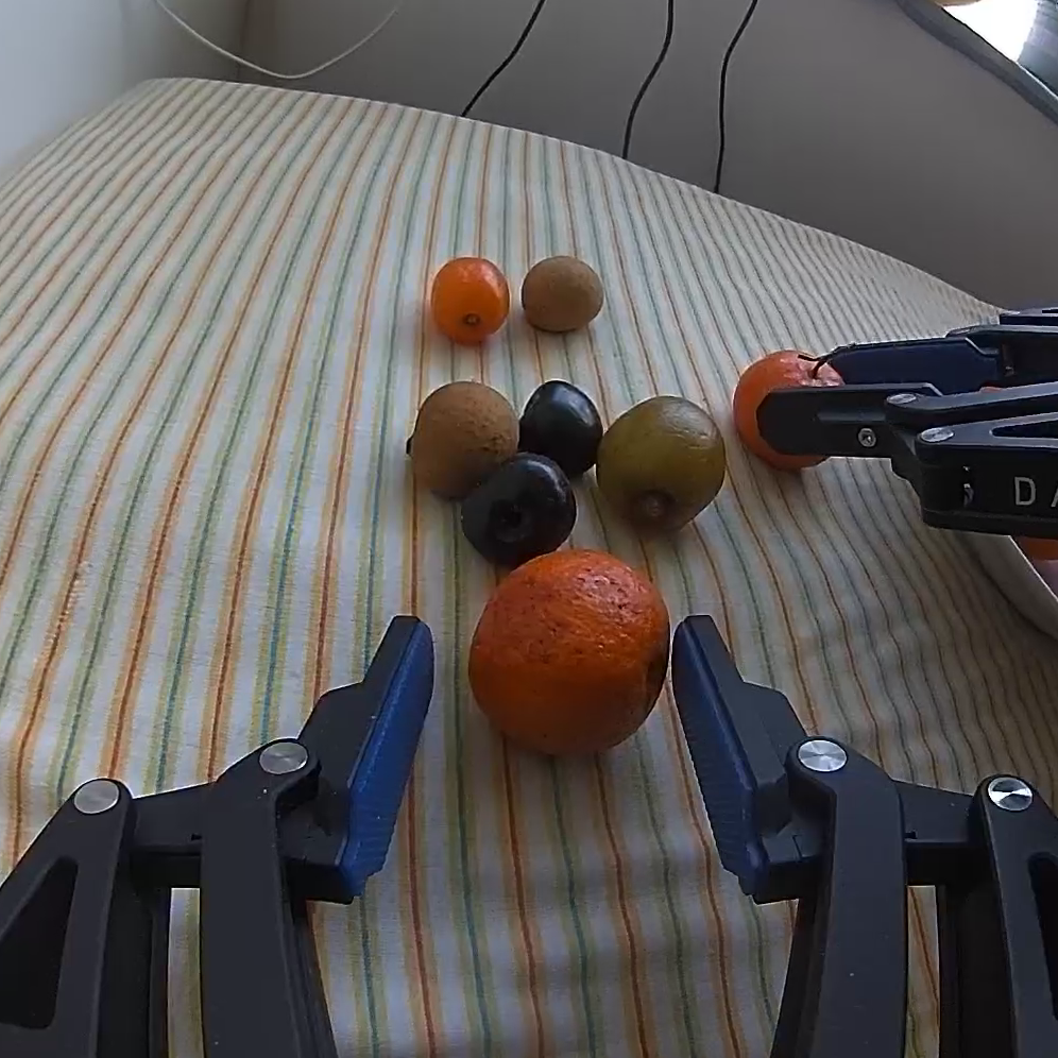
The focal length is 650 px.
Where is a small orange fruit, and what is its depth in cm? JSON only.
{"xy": [568, 642], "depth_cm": 10.2}
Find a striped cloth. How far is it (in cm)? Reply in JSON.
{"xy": [97, 508], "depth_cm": 11.9}
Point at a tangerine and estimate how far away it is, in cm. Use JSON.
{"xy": [781, 369], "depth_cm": 18.8}
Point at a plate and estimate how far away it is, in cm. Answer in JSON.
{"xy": [1053, 603], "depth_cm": 14.5}
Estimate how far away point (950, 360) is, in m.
0.168
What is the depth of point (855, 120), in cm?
45.0
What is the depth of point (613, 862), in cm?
10.5
